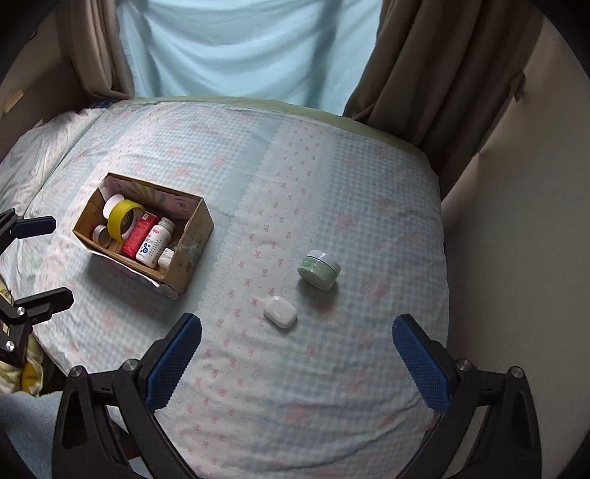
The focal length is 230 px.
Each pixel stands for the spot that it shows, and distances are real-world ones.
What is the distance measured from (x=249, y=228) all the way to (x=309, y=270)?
167 millimetres

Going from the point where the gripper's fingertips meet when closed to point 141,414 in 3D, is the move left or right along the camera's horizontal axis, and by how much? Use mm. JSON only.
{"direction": "left", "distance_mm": 47}

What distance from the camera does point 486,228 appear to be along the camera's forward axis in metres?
0.474

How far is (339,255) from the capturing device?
17.64 inches

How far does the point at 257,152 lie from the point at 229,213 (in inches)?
7.85

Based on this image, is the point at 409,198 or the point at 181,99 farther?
the point at 181,99

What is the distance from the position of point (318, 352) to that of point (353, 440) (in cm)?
19.4

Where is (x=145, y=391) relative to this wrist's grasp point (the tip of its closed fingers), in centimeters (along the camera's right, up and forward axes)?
(-5.5, -1.4, -7.3)

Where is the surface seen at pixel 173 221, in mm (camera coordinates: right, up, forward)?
(-265, 64, 443)

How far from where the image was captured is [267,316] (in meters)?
0.392

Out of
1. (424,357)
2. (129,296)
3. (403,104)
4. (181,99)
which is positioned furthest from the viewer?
(181,99)

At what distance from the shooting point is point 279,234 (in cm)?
46.0

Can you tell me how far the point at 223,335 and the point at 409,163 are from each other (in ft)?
2.205

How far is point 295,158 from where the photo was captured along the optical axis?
1.809ft

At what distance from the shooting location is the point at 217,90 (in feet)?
2.764

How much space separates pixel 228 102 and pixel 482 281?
0.987 metres

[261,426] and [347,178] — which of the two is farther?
[347,178]

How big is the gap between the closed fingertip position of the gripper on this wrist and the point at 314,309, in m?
0.283

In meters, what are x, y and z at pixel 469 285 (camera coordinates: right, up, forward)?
(0.503, -0.098, 0.502)

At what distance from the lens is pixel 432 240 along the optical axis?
49.0 centimetres

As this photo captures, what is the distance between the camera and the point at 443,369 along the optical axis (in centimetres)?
6.3

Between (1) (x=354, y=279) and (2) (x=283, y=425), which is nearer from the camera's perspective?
(2) (x=283, y=425)

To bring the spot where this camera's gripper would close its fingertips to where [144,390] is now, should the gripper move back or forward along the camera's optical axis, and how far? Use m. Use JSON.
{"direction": "back", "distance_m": 0.073}

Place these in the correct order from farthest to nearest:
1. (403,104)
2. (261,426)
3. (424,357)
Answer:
(403,104) > (261,426) > (424,357)

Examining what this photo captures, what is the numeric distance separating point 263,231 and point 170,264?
0.664 feet

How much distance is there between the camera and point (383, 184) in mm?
540

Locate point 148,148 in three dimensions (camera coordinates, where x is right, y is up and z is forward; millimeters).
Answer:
(-460, 322, 549)
